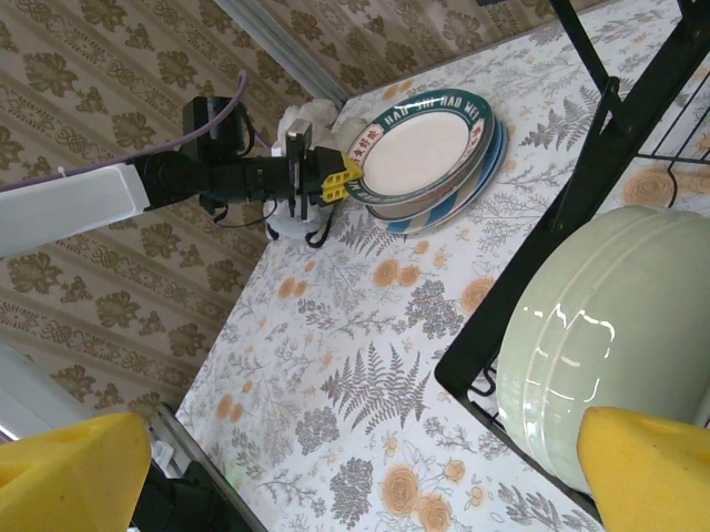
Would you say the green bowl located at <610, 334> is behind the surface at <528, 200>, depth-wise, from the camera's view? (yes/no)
No
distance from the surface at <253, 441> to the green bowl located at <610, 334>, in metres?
0.501
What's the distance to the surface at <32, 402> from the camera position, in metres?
0.406
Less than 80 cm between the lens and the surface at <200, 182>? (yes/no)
Yes
